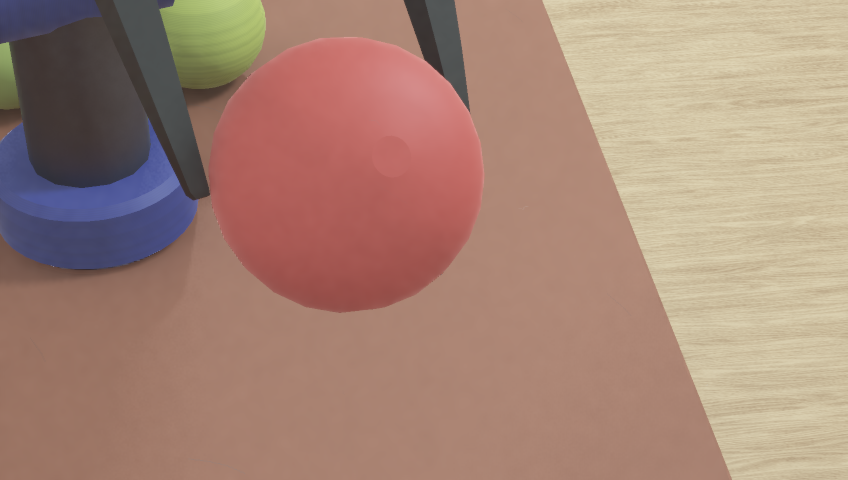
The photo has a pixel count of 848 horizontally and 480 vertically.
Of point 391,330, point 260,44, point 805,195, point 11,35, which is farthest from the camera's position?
point 805,195

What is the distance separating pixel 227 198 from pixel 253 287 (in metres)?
0.320

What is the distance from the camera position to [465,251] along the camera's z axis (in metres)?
0.706

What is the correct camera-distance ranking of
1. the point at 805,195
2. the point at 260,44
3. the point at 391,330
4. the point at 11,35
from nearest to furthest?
the point at 11,35
the point at 391,330
the point at 260,44
the point at 805,195

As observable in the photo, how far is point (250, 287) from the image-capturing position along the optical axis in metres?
0.683

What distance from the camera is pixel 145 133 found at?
690 mm

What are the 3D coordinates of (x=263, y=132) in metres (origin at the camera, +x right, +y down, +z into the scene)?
(-0.038, -0.025, 0.358)

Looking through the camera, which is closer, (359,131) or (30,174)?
(359,131)

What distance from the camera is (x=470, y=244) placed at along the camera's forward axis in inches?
27.96

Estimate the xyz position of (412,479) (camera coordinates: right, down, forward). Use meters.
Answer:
(-0.004, 0.094, 0.595)

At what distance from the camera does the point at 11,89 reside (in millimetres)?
755

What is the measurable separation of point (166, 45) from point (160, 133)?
0.071 feet

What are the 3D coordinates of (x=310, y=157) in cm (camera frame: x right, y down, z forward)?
(-2.6, -1.9, 35.3)

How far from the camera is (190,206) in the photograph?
707 mm

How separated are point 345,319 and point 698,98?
4.854 feet

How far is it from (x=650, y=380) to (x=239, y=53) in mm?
282

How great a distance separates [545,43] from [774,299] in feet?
3.188

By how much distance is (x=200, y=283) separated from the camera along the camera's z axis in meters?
0.684

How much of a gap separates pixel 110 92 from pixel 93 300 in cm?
9.3

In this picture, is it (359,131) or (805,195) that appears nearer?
(359,131)

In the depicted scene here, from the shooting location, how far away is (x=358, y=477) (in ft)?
1.953

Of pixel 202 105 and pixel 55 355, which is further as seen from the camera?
pixel 202 105

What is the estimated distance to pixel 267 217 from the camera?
358 mm
